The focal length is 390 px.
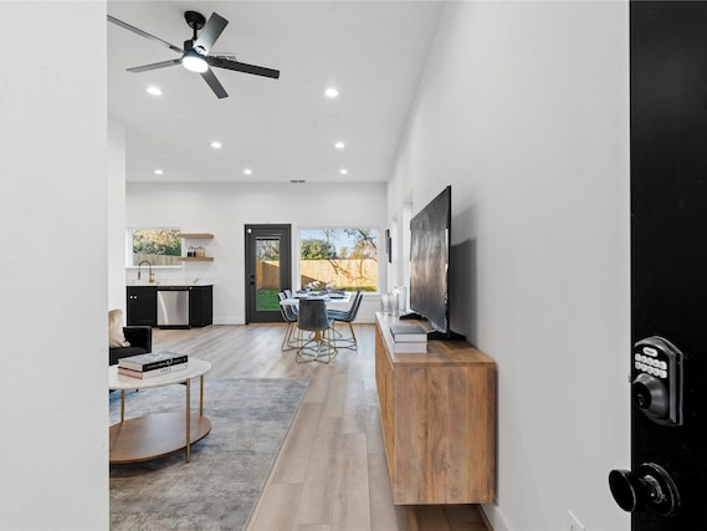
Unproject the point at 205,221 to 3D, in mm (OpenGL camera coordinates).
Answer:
(-3228, 957, -8698)

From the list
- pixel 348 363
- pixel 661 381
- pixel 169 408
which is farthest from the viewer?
pixel 348 363

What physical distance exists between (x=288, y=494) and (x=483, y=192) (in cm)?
190

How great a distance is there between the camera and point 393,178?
704cm

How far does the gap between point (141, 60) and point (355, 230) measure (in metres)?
5.46

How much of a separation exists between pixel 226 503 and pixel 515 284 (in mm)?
1805

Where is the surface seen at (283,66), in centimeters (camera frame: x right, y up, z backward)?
(-65, 188, -372)

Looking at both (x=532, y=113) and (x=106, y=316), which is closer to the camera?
(x=106, y=316)

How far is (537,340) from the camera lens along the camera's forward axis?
140 centimetres

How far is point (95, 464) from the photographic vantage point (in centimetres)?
88

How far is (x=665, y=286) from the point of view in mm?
509

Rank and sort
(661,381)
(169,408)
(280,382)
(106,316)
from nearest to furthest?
(661,381) < (106,316) < (169,408) < (280,382)

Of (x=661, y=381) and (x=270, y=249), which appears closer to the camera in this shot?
(x=661, y=381)

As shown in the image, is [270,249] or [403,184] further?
[270,249]

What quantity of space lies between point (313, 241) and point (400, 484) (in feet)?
23.5

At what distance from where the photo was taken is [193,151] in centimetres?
649

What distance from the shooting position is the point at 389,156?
6.58 m

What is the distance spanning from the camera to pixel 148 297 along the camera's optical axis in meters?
8.20

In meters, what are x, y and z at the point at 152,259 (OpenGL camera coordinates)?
(-4.42, 0.14, -8.79)

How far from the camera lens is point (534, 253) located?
141 centimetres

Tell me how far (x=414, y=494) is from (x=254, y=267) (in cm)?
740

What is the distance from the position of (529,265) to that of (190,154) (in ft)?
21.4

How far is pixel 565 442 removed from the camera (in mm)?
1210
